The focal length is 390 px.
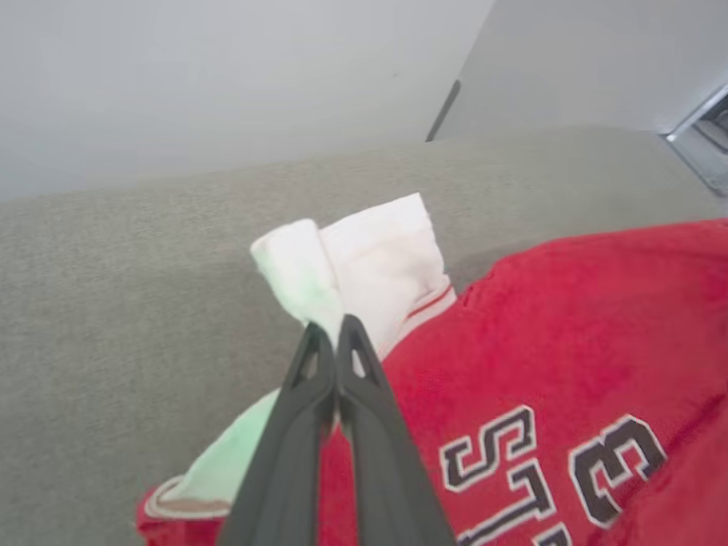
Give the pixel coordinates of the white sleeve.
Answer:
(382, 255)

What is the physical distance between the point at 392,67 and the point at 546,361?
37.1 cm

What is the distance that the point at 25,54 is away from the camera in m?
0.31

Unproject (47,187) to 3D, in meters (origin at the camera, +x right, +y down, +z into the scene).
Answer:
(-0.365, -0.098, 0.425)

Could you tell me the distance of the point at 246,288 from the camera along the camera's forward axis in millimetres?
249

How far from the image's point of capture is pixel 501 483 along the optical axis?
217 millimetres

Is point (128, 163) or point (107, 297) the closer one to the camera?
point (107, 297)

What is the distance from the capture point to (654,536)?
22.1 cm

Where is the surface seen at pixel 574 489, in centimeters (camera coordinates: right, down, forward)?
(11.8, 12.2, 22.9)

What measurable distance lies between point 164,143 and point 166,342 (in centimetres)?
31.3

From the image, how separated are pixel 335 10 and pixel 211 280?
0.30 meters

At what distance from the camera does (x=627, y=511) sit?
0.23 metres

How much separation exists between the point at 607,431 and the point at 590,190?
0.25 m

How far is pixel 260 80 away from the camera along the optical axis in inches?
16.20

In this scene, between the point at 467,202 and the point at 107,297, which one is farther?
the point at 467,202

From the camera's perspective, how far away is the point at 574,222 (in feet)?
1.24

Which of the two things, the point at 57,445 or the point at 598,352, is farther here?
the point at 598,352

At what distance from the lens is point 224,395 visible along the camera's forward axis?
21.1 cm
